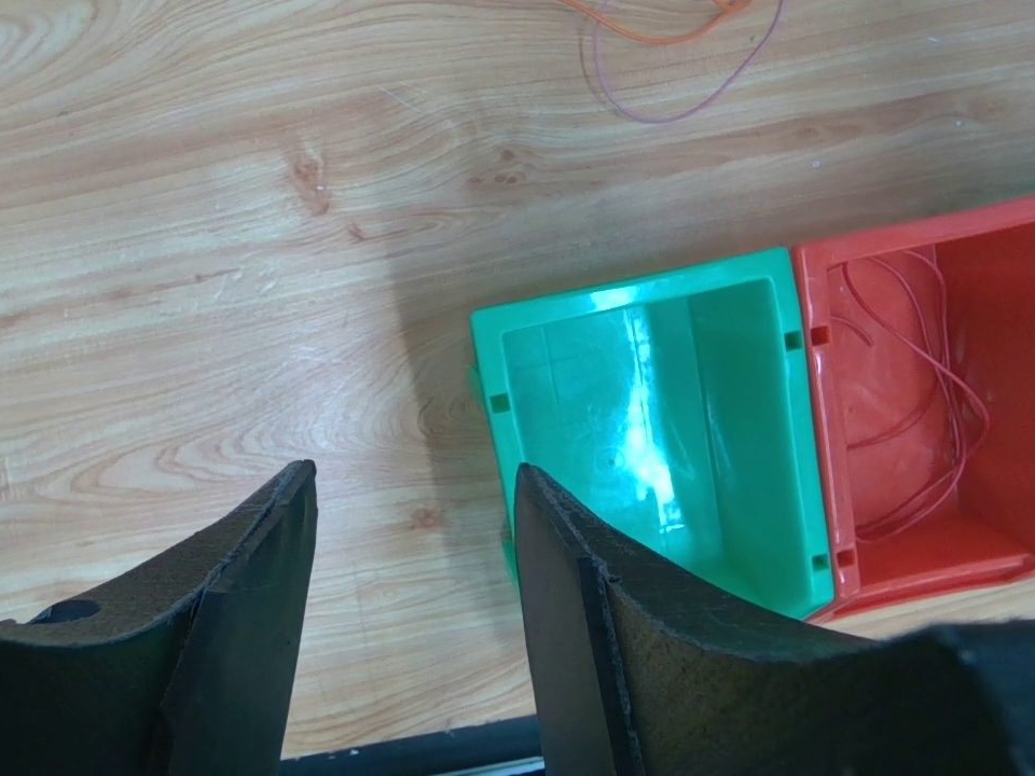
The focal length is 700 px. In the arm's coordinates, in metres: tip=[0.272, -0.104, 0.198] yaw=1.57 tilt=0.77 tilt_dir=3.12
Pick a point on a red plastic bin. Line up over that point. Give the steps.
Red plastic bin: pixel (1009, 526)
Where the gripper would land: (410, 393)
Gap right in the image ~ 0.276 m
Gap up in the image ~ -0.057 m
Image right, in the arm's axes = (cos(yaw), sin(yaw)) = (cos(1.57), sin(1.57)) = (0.001, 1.000)
Image up, in the arm's axes = (-sin(yaw), cos(yaw)) = (-1.000, 0.001)
Move = gap right * image right + gap up * image up = 0.276 * (0.001, 1.000) + (-0.057) * (-1.000, 0.001) = (0.057, 0.276) m
Target = tip + move = (0.272, -0.104) + (0.057, 0.276) = (0.329, 0.172) m
Length of the move = sqrt(0.057**2 + 0.276**2) = 0.282 m
Lined up to begin with (within 0.02 m)? 0.282 >= 0.02, so no
